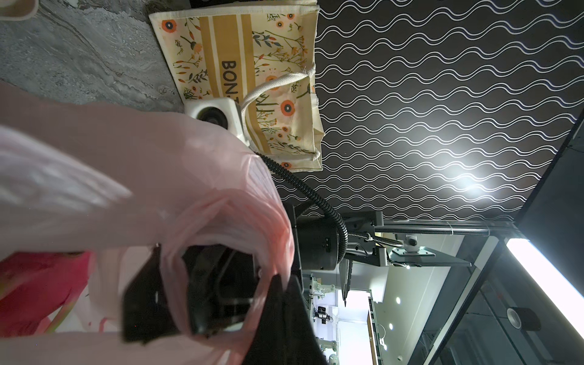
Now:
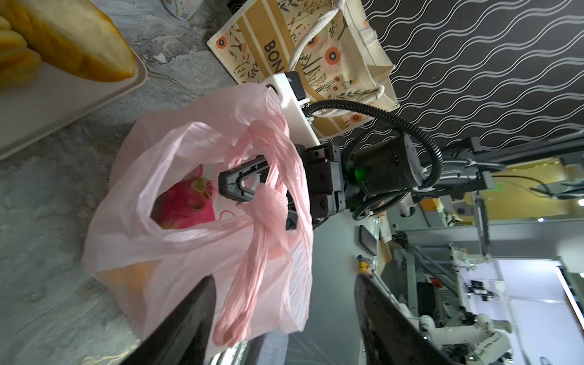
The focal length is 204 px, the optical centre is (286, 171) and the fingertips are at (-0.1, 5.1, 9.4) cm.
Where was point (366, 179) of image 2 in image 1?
[299, 255]
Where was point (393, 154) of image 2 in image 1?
[325, 237]
